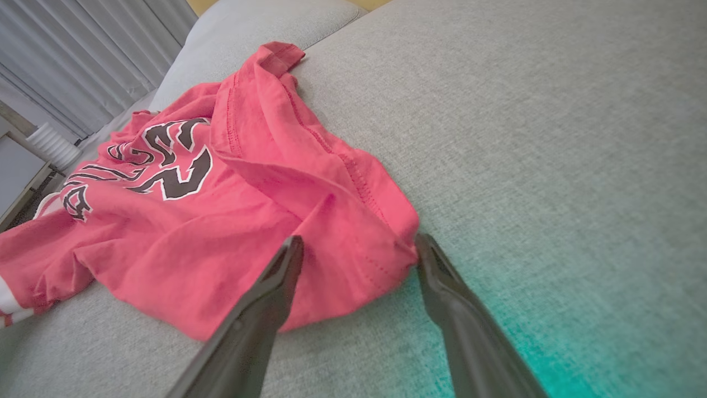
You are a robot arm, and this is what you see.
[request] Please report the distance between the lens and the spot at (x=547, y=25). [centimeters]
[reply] approximately 17 cm
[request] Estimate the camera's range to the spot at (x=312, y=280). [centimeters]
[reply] approximately 10 cm
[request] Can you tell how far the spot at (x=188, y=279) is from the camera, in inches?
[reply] approximately 5 in
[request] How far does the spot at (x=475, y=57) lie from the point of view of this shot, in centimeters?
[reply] approximately 17 cm
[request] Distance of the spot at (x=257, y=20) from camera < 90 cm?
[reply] yes
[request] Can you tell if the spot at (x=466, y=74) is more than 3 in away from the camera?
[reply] yes
